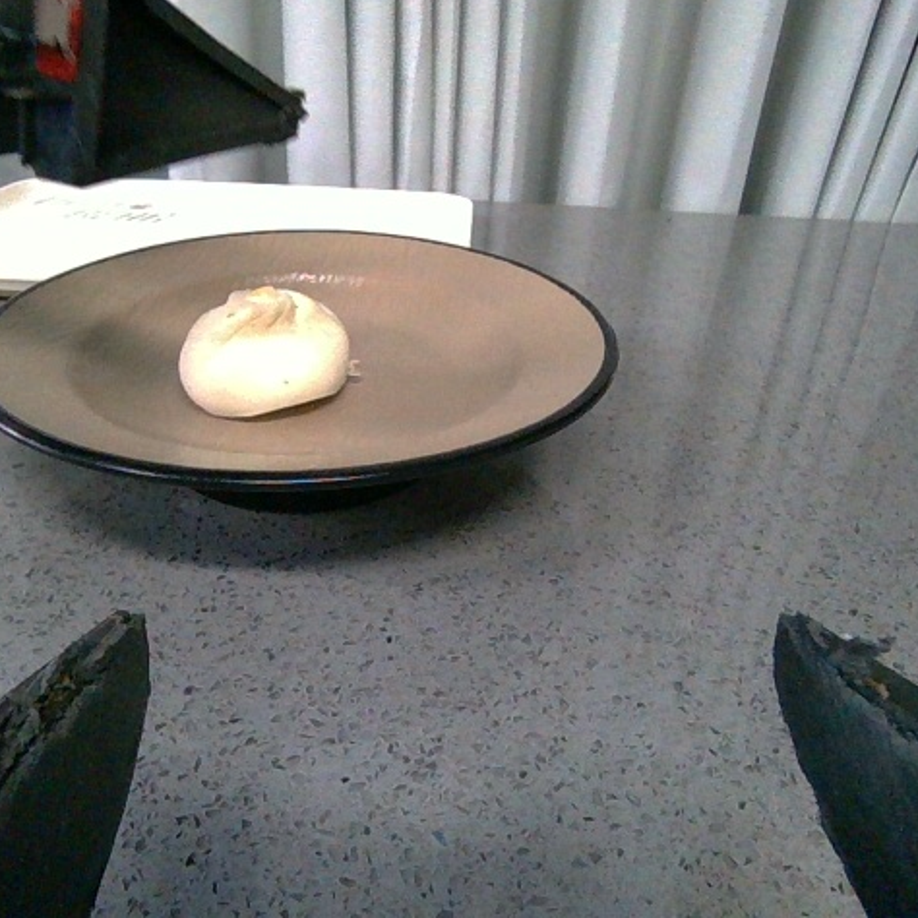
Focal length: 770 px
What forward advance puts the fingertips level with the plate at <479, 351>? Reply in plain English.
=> About 0.206 m along the axis.
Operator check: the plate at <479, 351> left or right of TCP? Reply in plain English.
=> Right for the plate at <479, 351>.
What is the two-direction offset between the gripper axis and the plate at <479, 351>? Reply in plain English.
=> Move 0.029 m to the right and 0.043 m down.
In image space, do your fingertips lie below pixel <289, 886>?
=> No.
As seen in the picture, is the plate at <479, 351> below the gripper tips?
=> No.
